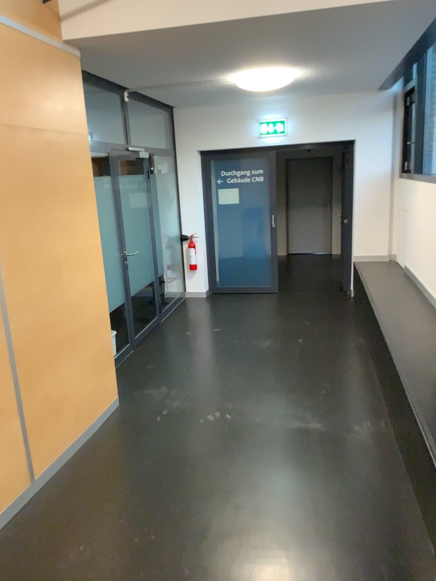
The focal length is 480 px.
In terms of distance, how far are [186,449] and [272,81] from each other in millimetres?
3341

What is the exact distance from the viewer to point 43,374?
274 centimetres

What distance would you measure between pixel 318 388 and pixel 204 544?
1927 mm

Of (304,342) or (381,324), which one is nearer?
(381,324)

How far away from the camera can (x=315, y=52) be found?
3559 millimetres

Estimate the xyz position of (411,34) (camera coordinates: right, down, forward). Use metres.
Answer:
(1.31, -1.69, 3.24)

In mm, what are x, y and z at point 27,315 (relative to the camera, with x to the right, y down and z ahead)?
(-1029, 170, 2600)

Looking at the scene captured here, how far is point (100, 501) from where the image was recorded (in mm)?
2545

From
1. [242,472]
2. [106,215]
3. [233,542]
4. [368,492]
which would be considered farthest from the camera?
[106,215]

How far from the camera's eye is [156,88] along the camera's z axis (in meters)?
4.77

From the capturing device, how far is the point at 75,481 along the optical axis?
274 centimetres

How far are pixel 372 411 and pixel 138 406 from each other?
175 cm

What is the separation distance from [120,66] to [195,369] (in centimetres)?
261

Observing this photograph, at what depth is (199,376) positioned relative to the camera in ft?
13.8

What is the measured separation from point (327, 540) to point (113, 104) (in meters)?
4.05

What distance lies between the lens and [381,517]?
234 cm

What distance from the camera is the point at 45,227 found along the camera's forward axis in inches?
109

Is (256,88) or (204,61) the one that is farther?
(256,88)

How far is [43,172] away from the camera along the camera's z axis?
2.72 meters

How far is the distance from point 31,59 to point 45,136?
1.33 feet

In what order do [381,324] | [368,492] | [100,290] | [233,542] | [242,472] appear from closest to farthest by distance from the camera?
[233,542]
[368,492]
[242,472]
[100,290]
[381,324]

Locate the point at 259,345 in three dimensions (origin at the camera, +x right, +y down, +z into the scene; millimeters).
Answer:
(427, 621, 4887)
